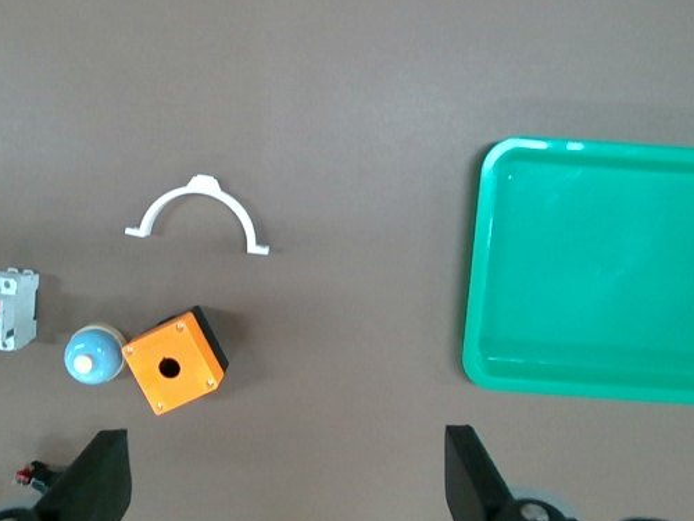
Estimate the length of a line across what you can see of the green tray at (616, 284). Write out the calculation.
True size ≈ 25.8 cm
Edges: (611, 396), (629, 145)
Apparent size = √((629 − 611)² + (396 − 145)²) = 252 px
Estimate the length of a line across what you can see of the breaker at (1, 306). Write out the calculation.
True size ≈ 7.9 cm
Edges: (0, 349), (2, 271)
Apparent size = √((2 − 0)² + (349 − 271)²) = 78 px
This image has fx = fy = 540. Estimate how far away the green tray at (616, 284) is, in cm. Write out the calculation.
Distance = focal length × true size ÷ apparent size = 540 × 25.8 ÷ 252 = 55.3 cm
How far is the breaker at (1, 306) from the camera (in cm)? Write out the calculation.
Distance = focal length × true size ÷ apparent size = 540 × 7.9 ÷ 78 = 54.7 cm
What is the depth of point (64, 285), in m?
0.59
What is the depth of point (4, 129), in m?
0.57
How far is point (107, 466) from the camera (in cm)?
13.4
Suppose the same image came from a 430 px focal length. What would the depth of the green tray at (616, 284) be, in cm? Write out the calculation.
Distance = focal length × true size ÷ apparent size = 430 × 25.8 ÷ 252 = 44.0 cm
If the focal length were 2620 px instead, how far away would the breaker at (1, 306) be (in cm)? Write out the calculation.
Distance = focal length × true size ÷ apparent size = 2620 × 7.9 ÷ 78 = 265.4 cm
